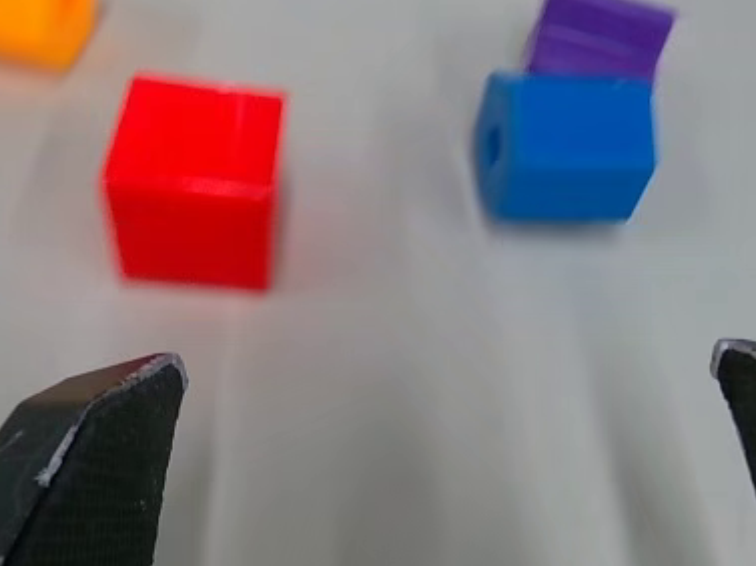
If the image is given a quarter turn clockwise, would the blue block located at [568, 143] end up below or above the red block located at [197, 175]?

below

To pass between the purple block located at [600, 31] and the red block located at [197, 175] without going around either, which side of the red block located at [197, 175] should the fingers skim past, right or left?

right

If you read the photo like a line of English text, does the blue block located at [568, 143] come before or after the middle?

after

